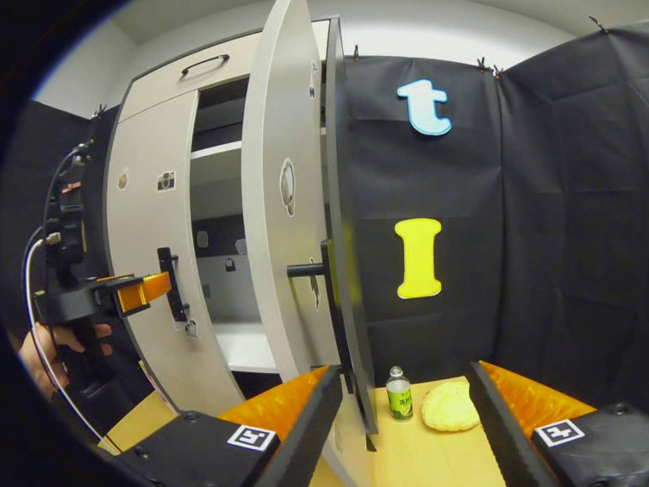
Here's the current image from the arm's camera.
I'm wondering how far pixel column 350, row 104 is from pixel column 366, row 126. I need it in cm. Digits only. 6.8
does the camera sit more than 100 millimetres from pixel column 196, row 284 yes
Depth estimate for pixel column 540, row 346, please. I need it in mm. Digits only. 404
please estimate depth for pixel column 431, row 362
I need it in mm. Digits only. 546
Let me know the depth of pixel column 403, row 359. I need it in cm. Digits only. 55.0
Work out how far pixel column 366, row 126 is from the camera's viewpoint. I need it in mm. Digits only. 524
